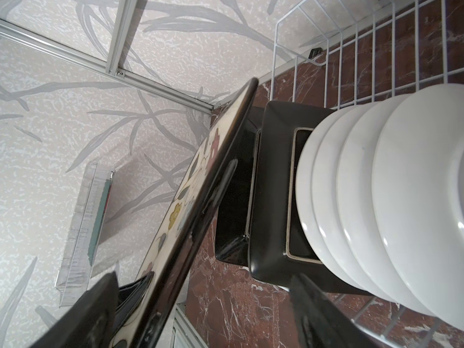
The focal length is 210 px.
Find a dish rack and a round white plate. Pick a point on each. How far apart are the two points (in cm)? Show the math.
Dish rack: pixel (334, 42), depth ≈ 43.9 cm
Round white plate: pixel (440, 163), depth ≈ 16.1 cm
Offset across the image ≈ 25.5 cm
Depth offset = 43.9 - 16.1 = 27.8 cm
Straight-line distance = sqrt(offset across the image^2 + depth offset^2) = sqrt(25.5^2 + 27.8^2) = 37.7 cm
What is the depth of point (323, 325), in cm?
6.8
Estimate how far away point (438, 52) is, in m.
0.291
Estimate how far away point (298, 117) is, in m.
0.250
